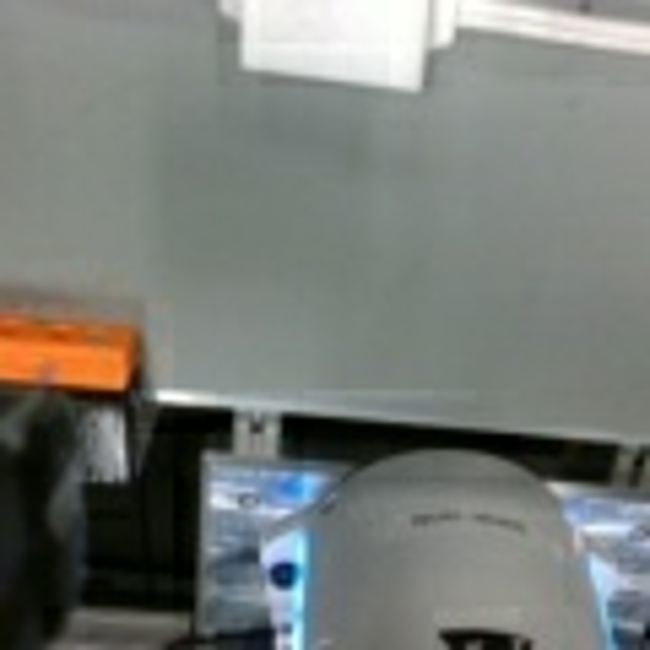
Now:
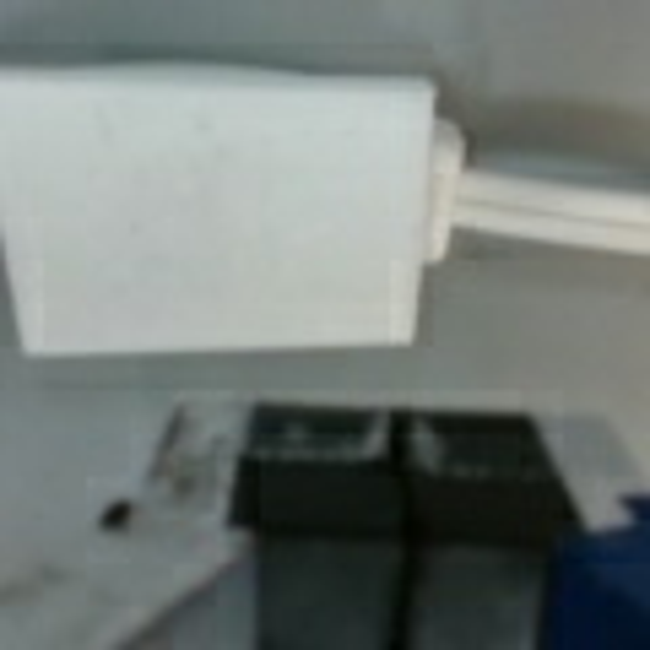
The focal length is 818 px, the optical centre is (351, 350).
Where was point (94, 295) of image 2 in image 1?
[286, 48]
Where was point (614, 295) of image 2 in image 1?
[535, 80]
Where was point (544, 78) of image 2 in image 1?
out of view
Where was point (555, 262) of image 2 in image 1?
[503, 61]
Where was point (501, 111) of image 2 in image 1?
out of view
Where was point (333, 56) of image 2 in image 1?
out of view
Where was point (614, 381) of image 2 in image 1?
[538, 136]
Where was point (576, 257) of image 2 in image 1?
[514, 57]
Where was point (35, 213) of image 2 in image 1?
[266, 1]
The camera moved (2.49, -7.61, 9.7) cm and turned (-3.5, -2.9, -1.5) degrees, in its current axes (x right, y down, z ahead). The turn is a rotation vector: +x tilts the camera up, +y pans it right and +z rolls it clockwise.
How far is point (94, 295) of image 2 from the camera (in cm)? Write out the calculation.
Match in image 1: (286, 48)
Lens distortion: small
Without the rotation = (286, 48) rotated by (3.5, 2.9, 1.5) degrees = (335, -10)
Disparity in y = -10 - 295 = -305 px
Pixels from centre = -10 - 350 = -360 px
Depth = (focal length × move down - pixels from centre × move ahead) / disparity = (818 × (-7.61) - (-360) × 9.7) / (-305) = (-6224.98 - (-3492)) / (-305) = -2732.98 / (-305) = 9.0 cm
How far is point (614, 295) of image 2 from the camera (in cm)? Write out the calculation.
Match in image 1: (535, 80)
Lens distortion: small
Without the rotation = (535, 80) rotated by (3.5, 2.9, 1.5) degrees = (592, 25)
Disparity in y = 25 - 295 = -270 px
Pixels from centre = 25 - 350 = -325 px
Depth = (focal length × move down - pixels from centre × move ahead) / disparity = (818 × (-7.61) - (-325) × 9.7) / (-270) = (-6224.98 - (-3152.5)) / (-270) = -3072.48 / (-270) = 11.4 cm
